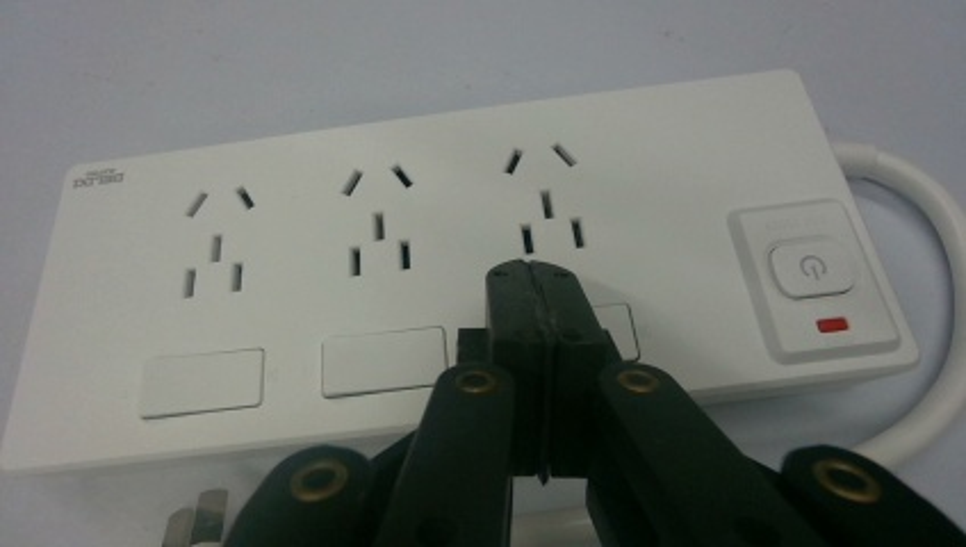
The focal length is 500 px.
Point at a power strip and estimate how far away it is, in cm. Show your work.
Pixel: (267, 267)
Edge pixels: (32, 324), (859, 222)
Span in pixels = sqrt((859 - 32)^2 + (324 - 222)^2) = 833 px
True span: about 21.2 cm
Distance from the camera = focal length * true span / span in pixels = 500 * 21.2 / 833 = 12.7 cm
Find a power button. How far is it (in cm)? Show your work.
Pixel: (814, 270)
Edge pixels: (773, 271), (850, 264)
Span in pixels = sqrt((850 - 773)^2 + (271 - 264)^2) = 77 px
True span: about 1.8 cm
Distance from the camera = focal length * true span / span in pixels = 500 * 1.8 / 77 = 11.7 cm
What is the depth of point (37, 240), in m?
0.17
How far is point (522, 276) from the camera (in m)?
0.09
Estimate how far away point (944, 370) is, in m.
0.13
